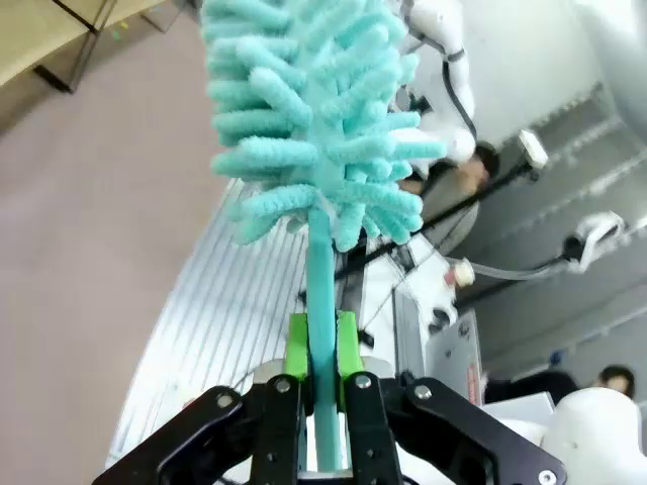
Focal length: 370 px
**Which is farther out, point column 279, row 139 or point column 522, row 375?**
Point column 522, row 375

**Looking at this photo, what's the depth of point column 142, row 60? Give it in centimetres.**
Approximately 72.4 cm

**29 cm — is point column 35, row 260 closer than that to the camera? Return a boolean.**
False

